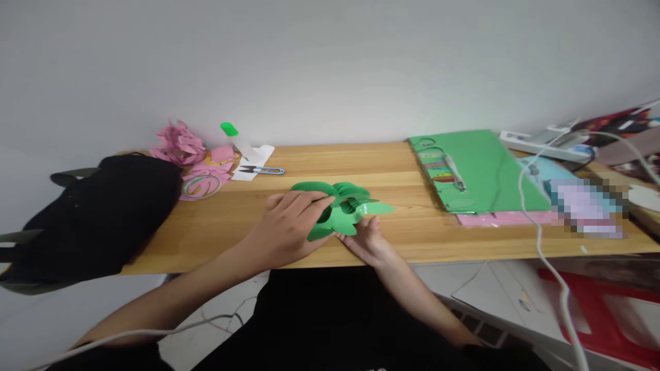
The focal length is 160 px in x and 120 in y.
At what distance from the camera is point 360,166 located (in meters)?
0.417

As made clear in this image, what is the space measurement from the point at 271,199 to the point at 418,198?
0.314 metres

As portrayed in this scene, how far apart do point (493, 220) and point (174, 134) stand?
0.705 metres

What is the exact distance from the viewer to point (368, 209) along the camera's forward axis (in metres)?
0.278

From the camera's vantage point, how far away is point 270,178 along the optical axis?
1.299 ft

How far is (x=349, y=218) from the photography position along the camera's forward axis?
0.262 meters

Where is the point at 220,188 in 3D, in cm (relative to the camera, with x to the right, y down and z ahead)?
(-25.0, 0.7, 37.8)

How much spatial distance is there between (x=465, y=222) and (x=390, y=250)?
19.7 centimetres

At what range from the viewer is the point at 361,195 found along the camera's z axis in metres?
0.268

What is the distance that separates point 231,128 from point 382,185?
0.358 metres

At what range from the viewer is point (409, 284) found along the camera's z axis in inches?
9.09

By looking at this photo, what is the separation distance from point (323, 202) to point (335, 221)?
2.72 inches

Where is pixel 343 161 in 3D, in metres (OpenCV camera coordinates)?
(0.041, -0.085, 0.428)

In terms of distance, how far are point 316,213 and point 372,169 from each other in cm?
27.3

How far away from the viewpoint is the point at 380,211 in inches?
11.07

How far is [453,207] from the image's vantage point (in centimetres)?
32.4

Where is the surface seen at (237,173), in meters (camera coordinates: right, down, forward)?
(-0.224, -0.041, 0.403)

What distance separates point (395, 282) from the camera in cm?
23.5
